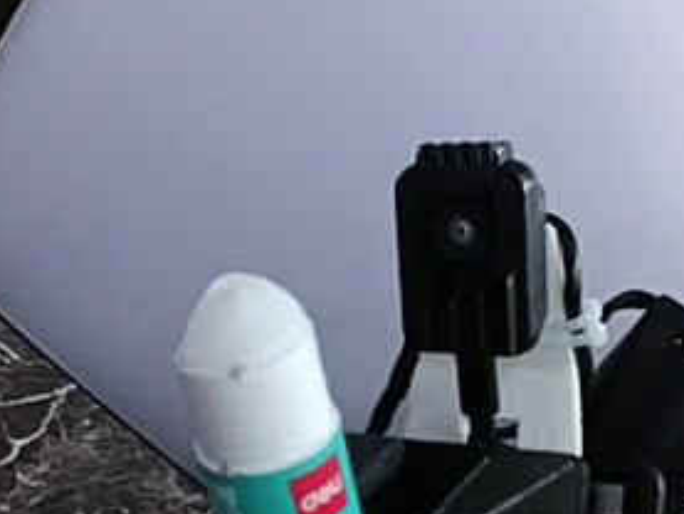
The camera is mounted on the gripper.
In this picture, how far from the camera is the point at (x=139, y=1)?
=> The depth is 79.0 cm.
how far away is the point at (x=262, y=490) from the camera in this shot
=> The depth is 12.3 cm.
Which one is closer up, the point at (x=672, y=40) or the point at (x=292, y=362)?
=> Going with the point at (x=292, y=362).
What's the extra depth of the point at (x=285, y=129) beyond the point at (x=203, y=357)?
=> Around 64.0 cm deeper.
Would the point at (x=470, y=500) be more than 9 cm from the camera in this shot? (yes/no)
=> Yes
